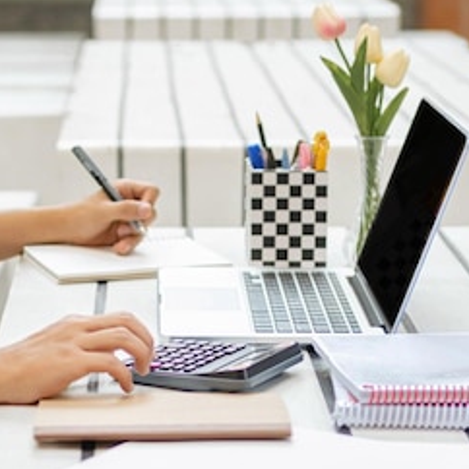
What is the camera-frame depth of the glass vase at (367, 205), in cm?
233.0
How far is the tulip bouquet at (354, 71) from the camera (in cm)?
234.2
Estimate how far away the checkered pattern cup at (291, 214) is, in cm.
229.3
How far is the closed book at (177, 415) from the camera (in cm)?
162.8
